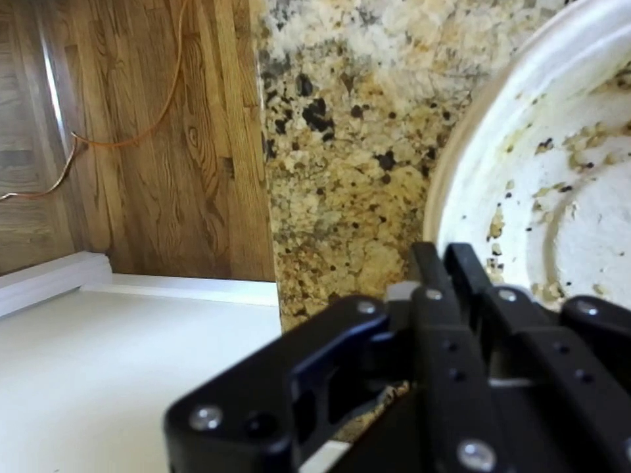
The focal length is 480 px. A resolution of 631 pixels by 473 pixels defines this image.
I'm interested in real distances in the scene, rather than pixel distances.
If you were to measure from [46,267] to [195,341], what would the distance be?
0.814 metres

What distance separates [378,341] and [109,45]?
66.88 inches

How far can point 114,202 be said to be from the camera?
5.652ft

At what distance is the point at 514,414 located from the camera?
0.277ft

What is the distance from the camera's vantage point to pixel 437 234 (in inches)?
6.77

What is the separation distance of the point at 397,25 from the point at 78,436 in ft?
2.779

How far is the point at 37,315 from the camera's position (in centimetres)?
145.1

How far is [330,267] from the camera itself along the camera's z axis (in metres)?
0.310

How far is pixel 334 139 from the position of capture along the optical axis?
0.287m

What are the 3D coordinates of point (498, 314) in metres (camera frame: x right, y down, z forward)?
(0.048, 0.020, 0.122)

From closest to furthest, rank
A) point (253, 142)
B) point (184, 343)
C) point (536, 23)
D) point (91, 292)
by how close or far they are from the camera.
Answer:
point (536, 23), point (184, 343), point (253, 142), point (91, 292)

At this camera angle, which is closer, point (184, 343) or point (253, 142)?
point (184, 343)

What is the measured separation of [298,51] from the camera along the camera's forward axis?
0.930 ft

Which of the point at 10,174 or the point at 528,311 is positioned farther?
the point at 10,174

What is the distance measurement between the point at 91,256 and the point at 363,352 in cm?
186.8

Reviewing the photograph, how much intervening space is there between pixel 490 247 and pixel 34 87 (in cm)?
196.6

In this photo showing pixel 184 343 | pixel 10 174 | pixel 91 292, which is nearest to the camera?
pixel 184 343

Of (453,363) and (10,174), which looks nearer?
(453,363)

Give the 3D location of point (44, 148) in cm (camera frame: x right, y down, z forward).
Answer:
(-97.5, -31.8, 183.9)

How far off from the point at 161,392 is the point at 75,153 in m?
1.125

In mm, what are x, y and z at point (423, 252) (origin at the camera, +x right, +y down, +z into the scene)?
(36, 5, 157)

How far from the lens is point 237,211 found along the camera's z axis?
58.30 inches

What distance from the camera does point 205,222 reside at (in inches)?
60.91
